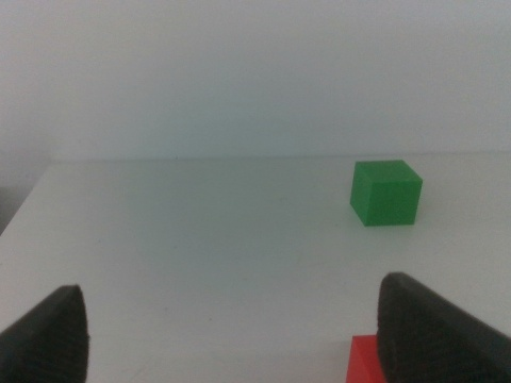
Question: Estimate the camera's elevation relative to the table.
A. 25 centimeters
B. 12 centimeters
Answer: A

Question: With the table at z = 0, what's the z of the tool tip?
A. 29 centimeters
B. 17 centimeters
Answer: B

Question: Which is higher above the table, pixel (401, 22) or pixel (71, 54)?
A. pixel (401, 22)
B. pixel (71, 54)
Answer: A

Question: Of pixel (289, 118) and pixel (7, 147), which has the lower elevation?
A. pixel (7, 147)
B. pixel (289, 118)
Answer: A

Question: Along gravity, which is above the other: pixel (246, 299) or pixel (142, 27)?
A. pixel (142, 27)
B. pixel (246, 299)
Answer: A

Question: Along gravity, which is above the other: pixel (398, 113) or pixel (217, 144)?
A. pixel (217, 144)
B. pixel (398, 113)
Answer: B

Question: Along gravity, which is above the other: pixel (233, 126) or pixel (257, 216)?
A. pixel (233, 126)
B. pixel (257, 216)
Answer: A

